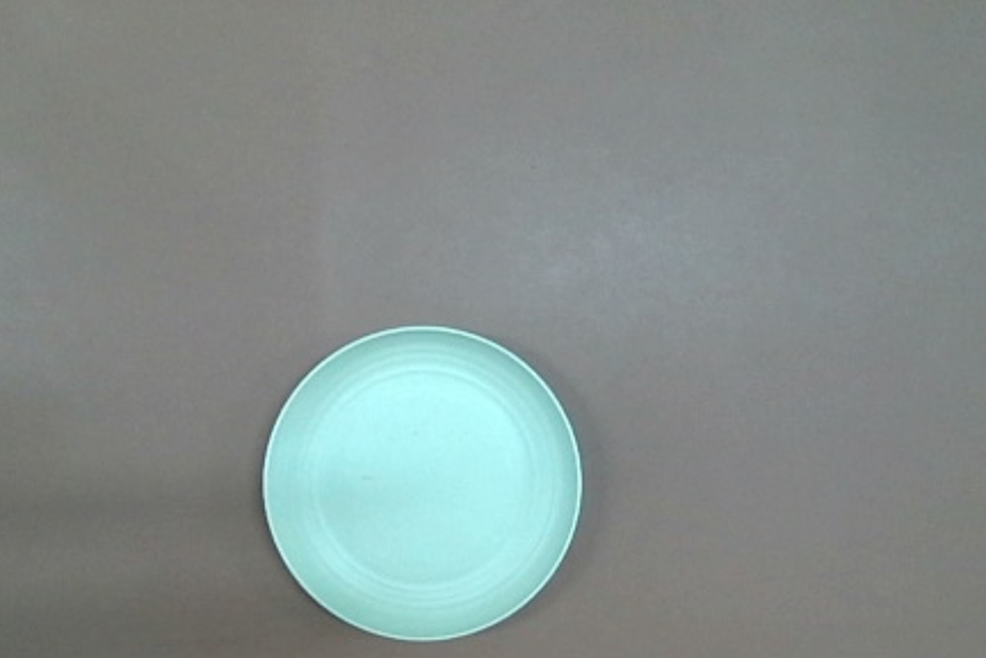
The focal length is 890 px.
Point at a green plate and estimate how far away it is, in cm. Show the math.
Position in the image: (423, 483)
Endpoints: (261, 484), (583, 484)
Size in pixels = 583 − 261 = 322 px
Real size ≈ 22.9 cm
Depth = focal length × real size / size in pixels = 890 × 22.9 / 322 = 63.3 cm
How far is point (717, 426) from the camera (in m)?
0.65
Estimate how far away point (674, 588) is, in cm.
66.7
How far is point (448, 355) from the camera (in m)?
0.63
